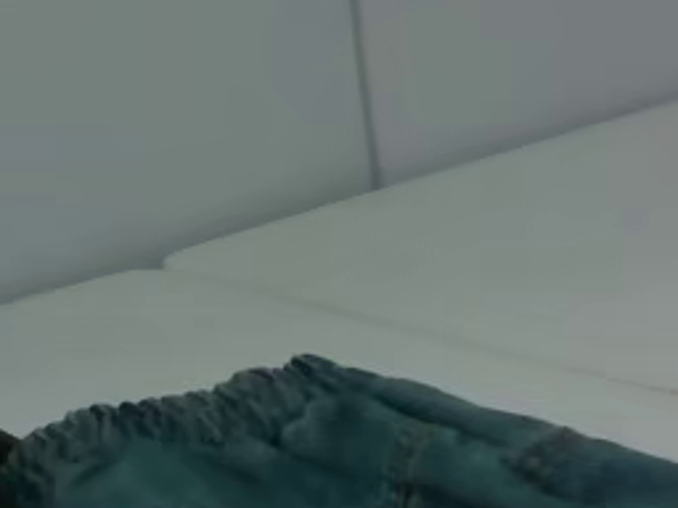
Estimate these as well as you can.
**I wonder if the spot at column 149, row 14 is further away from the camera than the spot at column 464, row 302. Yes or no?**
yes

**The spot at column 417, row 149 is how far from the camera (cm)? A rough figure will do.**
106

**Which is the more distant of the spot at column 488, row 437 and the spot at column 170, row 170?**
spot at column 170, row 170

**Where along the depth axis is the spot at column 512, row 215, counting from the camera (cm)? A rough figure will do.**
96

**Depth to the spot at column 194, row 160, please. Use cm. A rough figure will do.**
96

